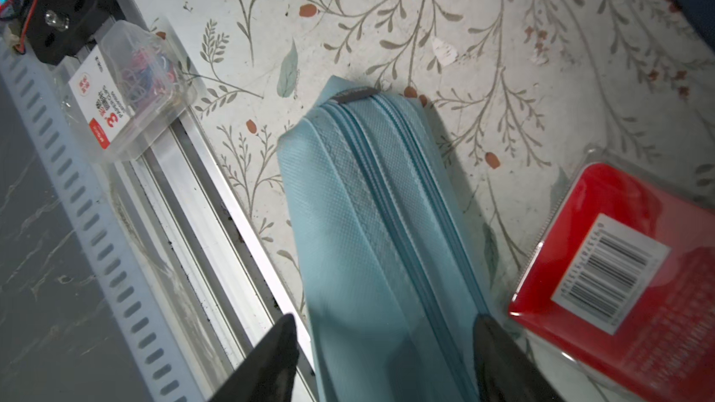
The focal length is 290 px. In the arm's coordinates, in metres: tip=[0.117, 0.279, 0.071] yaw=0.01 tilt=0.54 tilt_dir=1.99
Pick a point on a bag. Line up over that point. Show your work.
Bag: at (395, 294)
Where the gripper would land: (385, 329)
Error right in the image ≈ 0.003 m
Error up in the image ≈ 0.010 m
Image right, in the arm's axes = (cos(yaw), sin(yaw)) = (cos(0.01), sin(0.01)) = (1.000, 0.010)
Image up, in the arm's axes = (-sin(yaw), cos(yaw)) = (-0.010, 1.000)
Move = error right × image right + error up × image up = 0.003 × (1.000, 0.010) + 0.010 × (-0.010, 1.000) = (0.003, 0.010) m
New position = tip + move = (0.117, 0.279) + (0.003, 0.010) = (0.120, 0.289) m
Length of the move = √(0.003² + 0.010²) = 0.010 m
Lined up to begin with (within 0.02 m)? 0.010 < 0.02, so yes
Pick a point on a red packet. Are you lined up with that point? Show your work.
Red packet: at (657, 291)
Where the gripper would land: (385, 329)
Error right in the image ≈ 0.103 m
Error up in the image ≈ 0.002 m
Image right, in the arm's axes = (cos(yaw), sin(yaw)) = (cos(0.01), sin(0.01)) = (1.000, 0.010)
Image up, in the arm's axes = (-sin(yaw), cos(yaw)) = (-0.010, 1.000)
Move = error right × image right + error up × image up = 0.103 × (1.000, 0.010) + 0.002 × (-0.010, 1.000) = (0.103, 0.003) m
New position = tip + move = (0.117, 0.279) + (0.103, 0.003) = (0.220, 0.282) m
Length of the move = √(0.103² + 0.003²) = 0.103 m
Lined up (within 0.02 m)? 0.103 ≥ 0.02, so no
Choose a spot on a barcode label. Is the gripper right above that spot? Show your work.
Barcode label: at (617, 261)
Where the gripper would land: (385, 329)
Error right in the image ≈ 0.089 m
Error up in the image ≈ 0.013 m
Image right, in the arm's axes = (cos(yaw), sin(yaw)) = (cos(0.01), sin(0.01)) = (1.000, 0.010)
Image up, in the arm's axes = (-sin(yaw), cos(yaw)) = (-0.010, 1.000)
Move = error right × image right + error up × image up = 0.089 × (1.000, 0.010) + 0.013 × (-0.010, 1.000) = (0.089, 0.014) m
New position = tip + move = (0.117, 0.279) + (0.089, 0.014) = (0.206, 0.293) m
Length of the move = √(0.089² + 0.014²) = 0.090 m
Lined up (within 0.02 m)? 0.090 ≥ 0.02, so no
